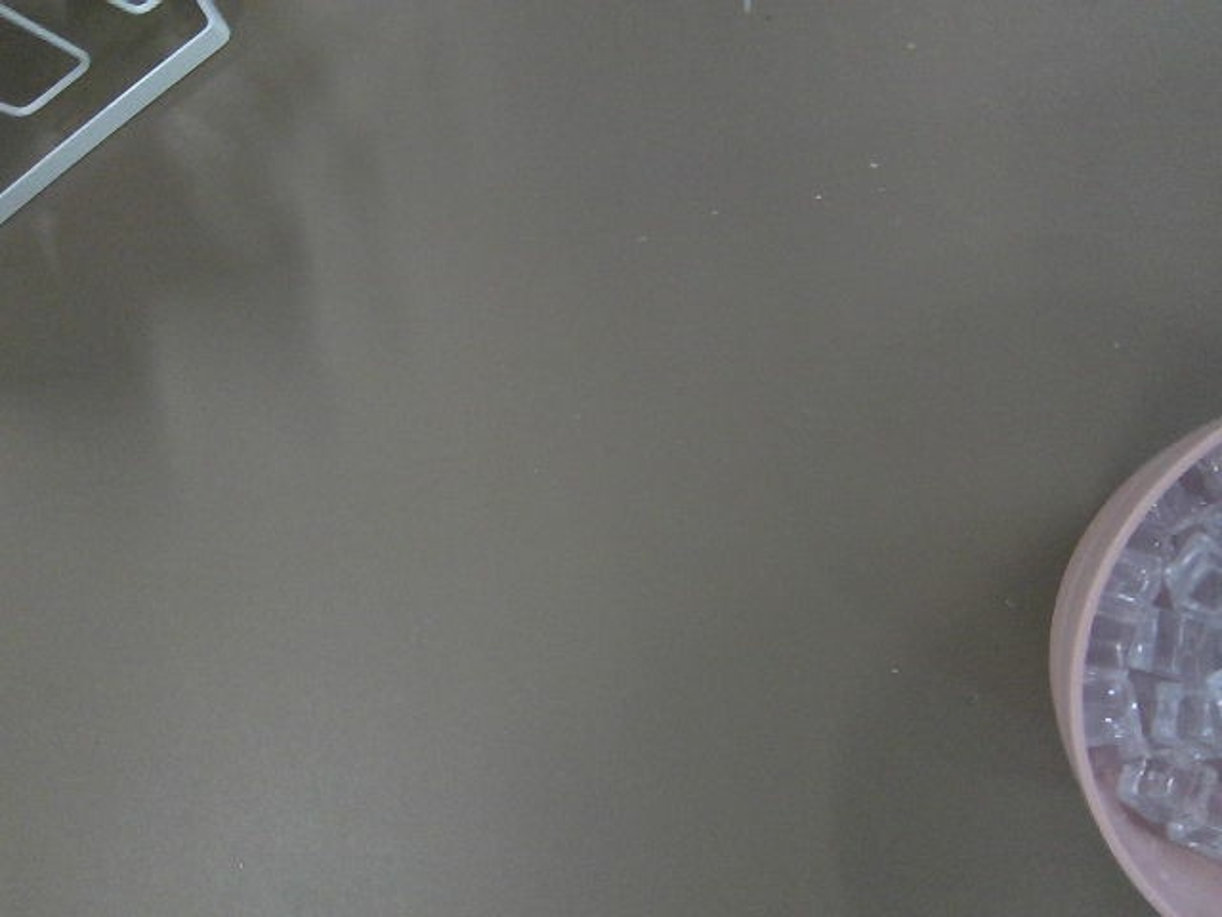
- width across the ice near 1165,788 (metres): 0.027
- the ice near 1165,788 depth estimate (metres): 0.313
